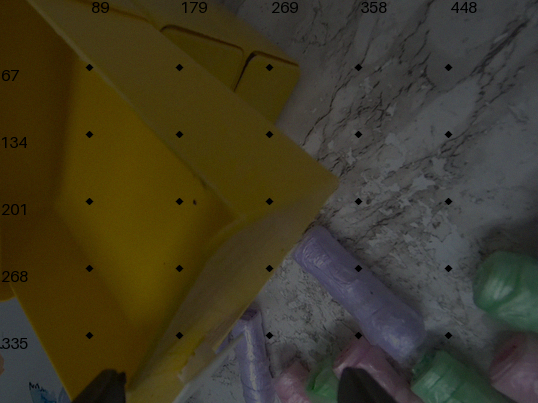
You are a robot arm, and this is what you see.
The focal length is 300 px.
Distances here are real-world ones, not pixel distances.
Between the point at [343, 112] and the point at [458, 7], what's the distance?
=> approx. 87 mm
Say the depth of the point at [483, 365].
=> approx. 237 mm
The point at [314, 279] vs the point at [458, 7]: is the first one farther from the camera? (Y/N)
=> Y
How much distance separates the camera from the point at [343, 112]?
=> approx. 262 mm
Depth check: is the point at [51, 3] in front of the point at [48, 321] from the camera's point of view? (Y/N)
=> Y
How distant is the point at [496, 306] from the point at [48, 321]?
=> approx. 283 mm
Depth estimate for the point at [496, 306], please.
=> approx. 198 mm
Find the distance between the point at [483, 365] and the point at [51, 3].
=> approx. 318 mm
